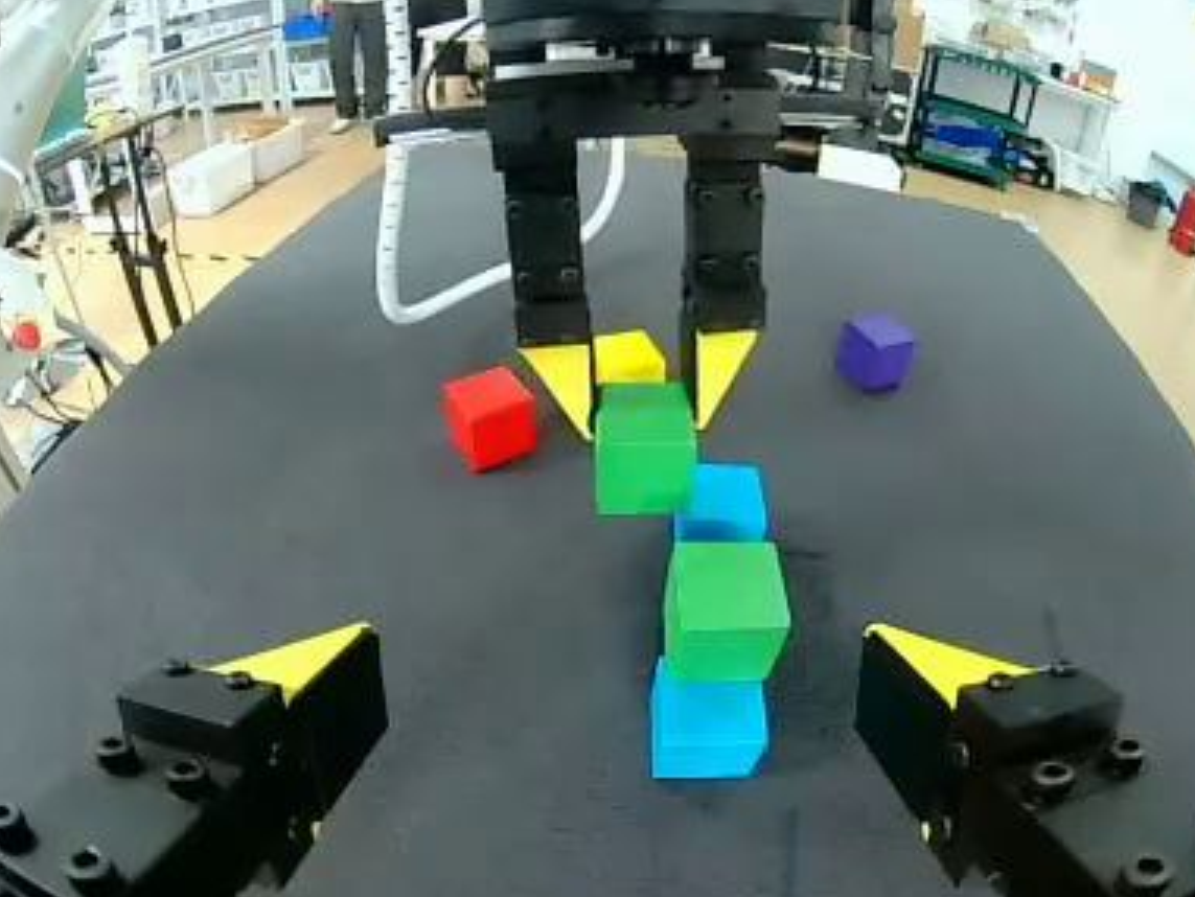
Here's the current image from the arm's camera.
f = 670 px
Query: If the photo were rotated 90 degrees clockwise, would the red cube at column 493, row 424 appear below or above the green cube at column 726, row 584?
Result: Above
Query: Suppose you tipped the photo onto its side so its top edge faced right. Which of the blue cube at column 710, row 726 or the green cube at column 726, row 584 would sit nearer the left edge?
Result: The blue cube
Query: To get the red cube at column 493, row 424 sharp after focusing on the blue cube at column 710, row 726, would the focus have to move closer in?
Result: No
Query: In a Ken Burns effect going from the red cube at column 493, row 424 to the blue cube at column 710, row 726, does the view drift left or right?
Result: Right
Query: In the OpenGL convention, where the camera looks down the negative z axis, which object has a z value nearer to zero, the purple cube at column 879, row 346 or the blue cube at column 710, row 726?
Result: The blue cube
